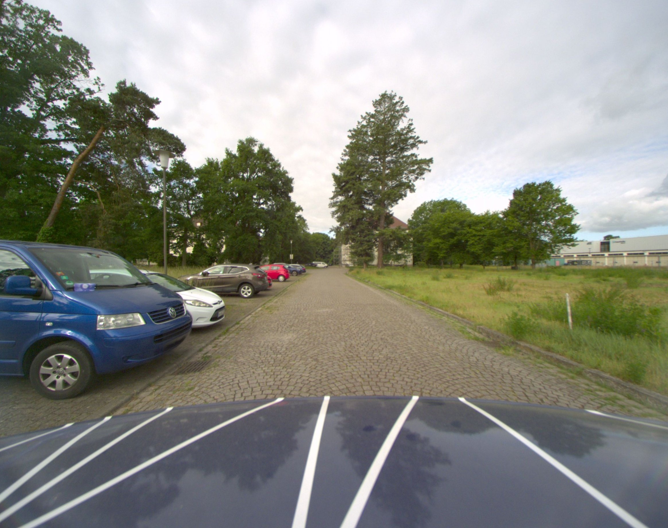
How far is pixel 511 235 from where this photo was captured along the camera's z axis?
35.0 meters

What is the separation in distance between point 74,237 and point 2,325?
34156mm

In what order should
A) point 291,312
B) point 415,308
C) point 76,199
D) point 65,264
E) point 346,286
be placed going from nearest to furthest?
1. point 65,264
2. point 291,312
3. point 415,308
4. point 346,286
5. point 76,199

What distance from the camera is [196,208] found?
4340 cm

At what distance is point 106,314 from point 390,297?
11.2 metres

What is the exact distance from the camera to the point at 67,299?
10.4ft

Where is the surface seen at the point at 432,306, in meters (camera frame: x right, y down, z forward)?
(3.54, 1.53, 9.47)

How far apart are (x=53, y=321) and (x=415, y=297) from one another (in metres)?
11.0

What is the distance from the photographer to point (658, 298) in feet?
37.8

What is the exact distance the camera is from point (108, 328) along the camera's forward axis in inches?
122

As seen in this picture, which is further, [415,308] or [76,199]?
[76,199]

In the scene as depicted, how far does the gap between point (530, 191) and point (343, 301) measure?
33583 mm

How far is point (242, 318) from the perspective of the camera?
8217 millimetres

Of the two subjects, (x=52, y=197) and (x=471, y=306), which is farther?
(x=52, y=197)

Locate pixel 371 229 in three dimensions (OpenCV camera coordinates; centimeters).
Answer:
(720, -656, 4949)

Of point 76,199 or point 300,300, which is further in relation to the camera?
point 76,199

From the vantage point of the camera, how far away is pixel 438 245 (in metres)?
47.2

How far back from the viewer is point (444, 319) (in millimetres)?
8161

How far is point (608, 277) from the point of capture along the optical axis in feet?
75.6

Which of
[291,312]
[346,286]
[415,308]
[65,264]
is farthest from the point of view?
[346,286]

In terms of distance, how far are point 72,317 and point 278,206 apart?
54.8 meters

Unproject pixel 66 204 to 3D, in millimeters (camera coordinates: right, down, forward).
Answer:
(-28290, -6268, 27145)

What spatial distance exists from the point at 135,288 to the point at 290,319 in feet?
14.1
